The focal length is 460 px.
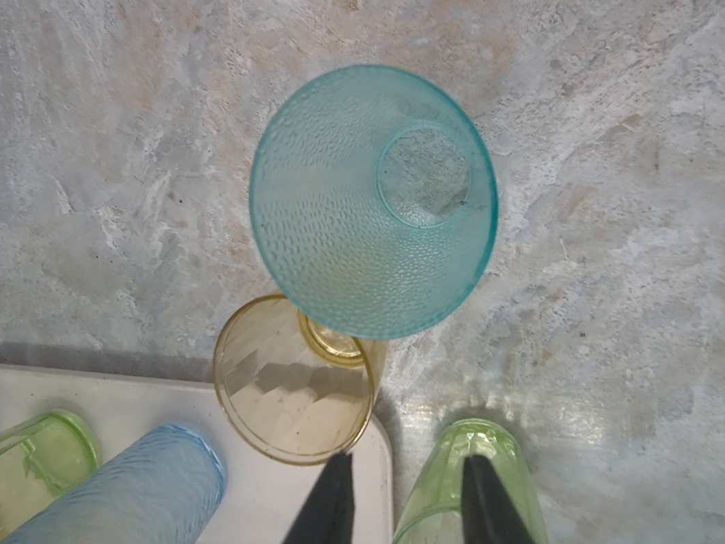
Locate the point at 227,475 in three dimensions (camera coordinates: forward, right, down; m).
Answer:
(0.337, -0.087, 0.124)

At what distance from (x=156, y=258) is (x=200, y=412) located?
9.9cm

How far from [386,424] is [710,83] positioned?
9.73 inches

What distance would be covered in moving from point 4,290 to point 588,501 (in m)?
0.41

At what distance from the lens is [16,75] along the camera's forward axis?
1.025 ft

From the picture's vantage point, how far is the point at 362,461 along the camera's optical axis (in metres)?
0.30

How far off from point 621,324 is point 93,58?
342 millimetres

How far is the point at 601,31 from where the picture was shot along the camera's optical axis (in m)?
0.20

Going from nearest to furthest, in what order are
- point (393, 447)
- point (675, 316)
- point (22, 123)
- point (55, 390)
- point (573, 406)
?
point (675, 316), point (573, 406), point (393, 447), point (22, 123), point (55, 390)

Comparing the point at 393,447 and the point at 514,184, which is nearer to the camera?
the point at 514,184

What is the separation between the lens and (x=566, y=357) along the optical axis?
25.0cm

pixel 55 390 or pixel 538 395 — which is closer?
pixel 538 395

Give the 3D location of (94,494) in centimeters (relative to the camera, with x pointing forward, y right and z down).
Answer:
(27.1, -13.6, 10.5)

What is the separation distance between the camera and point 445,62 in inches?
9.12

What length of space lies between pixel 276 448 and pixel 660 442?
202 mm

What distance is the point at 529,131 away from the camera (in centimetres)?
22.7

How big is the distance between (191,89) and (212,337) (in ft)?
0.48

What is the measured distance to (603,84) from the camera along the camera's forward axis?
0.21 metres

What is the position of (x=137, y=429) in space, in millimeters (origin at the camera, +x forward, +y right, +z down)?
(350, -151, 97)

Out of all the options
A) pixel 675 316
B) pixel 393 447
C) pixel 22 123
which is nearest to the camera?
pixel 675 316

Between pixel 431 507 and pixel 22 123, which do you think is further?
pixel 22 123

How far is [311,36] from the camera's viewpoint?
0.25 m

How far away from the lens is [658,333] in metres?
0.23
